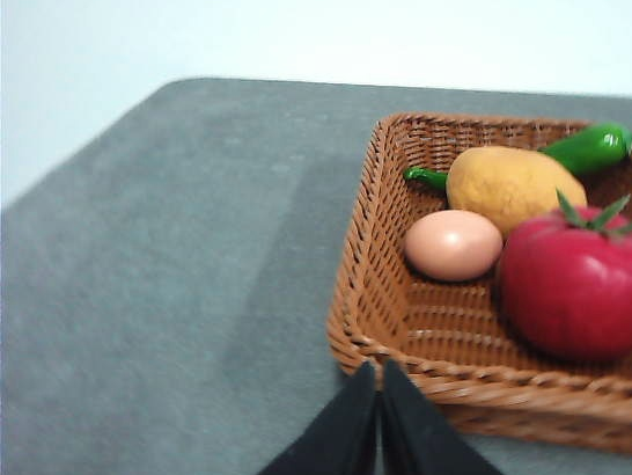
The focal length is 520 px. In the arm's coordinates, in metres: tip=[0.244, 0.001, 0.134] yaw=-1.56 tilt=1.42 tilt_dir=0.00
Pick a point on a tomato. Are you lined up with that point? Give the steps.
Tomato: at (581, 284)
Going straight down, the gripper lands: below the image
Error right in the image ~ 0.093 m
Error up in the image ~ 0.105 m
Image right, in the arm's axes = (cos(yaw), sin(yaw)) = (cos(-1.56), sin(-1.56)) = (0.011, -1.000)
Image up, in the arm's axes = (-sin(yaw), cos(yaw)) = (1.000, 0.011)
Move = error right * image right + error up * image up = 0.093 * (0.011, -1.000) + 0.105 * (1.000, 0.011) = (0.106, -0.092) m
Target = tip + move = (0.244, 0.001) + (0.106, -0.092) = (0.350, -0.091) m
Distance to move = sqrt(0.106**2 + (-0.092)**2) = 0.140 m
Lined up (within 0.02 m)? 0.140 >= 0.02, so no
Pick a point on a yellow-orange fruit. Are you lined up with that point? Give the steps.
Yellow-orange fruit: at (513, 185)
Going straight down, the gripper lands: below the image
Error right in the image ~ 0.087 m
Error up in the image ~ 0.214 m
Image right, in the arm's axes = (cos(yaw), sin(yaw)) = (cos(-1.56), sin(-1.56)) = (0.011, -1.000)
Image up, in the arm's axes = (-sin(yaw), cos(yaw)) = (1.000, 0.011)
Move = error right * image right + error up * image up = 0.087 * (0.011, -1.000) + 0.214 * (1.000, 0.011) = (0.215, -0.085) m
Target = tip + move = (0.244, 0.001) + (0.215, -0.085) = (0.459, -0.084) m
Distance to move = sqrt(0.215**2 + (-0.085)**2) = 0.231 m
Lined up (within 0.02 m)? 0.231 >= 0.02, so no
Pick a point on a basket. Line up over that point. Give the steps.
Basket: at (382, 319)
Going straight down, the gripper lands: below the image
Error right in the image ~ 0.006 m
Error up in the image ~ 0.121 m
Image right, in the arm's axes = (cos(yaw), sin(yaw)) = (cos(-1.56), sin(-1.56)) = (0.011, -1.000)
Image up, in the arm's axes = (-sin(yaw), cos(yaw)) = (1.000, 0.011)
Move = error right * image right + error up * image up = 0.006 * (0.011, -1.000) + 0.121 * (1.000, 0.011) = (0.121, -0.005) m
Target = tip + move = (0.244, 0.001) + (0.121, -0.005) = (0.365, -0.004) m
Distance to move = sqrt(0.121**2 + (-0.005)**2) = 0.121 m
Already lined up (within 0.02 m)? 0.121 >= 0.02, so no
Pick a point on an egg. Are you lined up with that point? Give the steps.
Egg: at (454, 245)
Going straight down, the gripper lands: below the image
Error right in the image ~ 0.047 m
Error up in the image ~ 0.175 m
Image right, in the arm's axes = (cos(yaw), sin(yaw)) = (cos(-1.56), sin(-1.56)) = (0.011, -1.000)
Image up, in the arm's axes = (-sin(yaw), cos(yaw)) = (1.000, 0.011)
Move = error right * image right + error up * image up = 0.047 * (0.011, -1.000) + 0.175 * (1.000, 0.011) = (0.176, -0.045) m
Target = tip + move = (0.244, 0.001) + (0.176, -0.045) = (0.420, -0.044) m
Distance to move = sqrt(0.176**2 + (-0.045)**2) = 0.182 m
Lined up (within 0.02 m)? 0.182 >= 0.02, so no
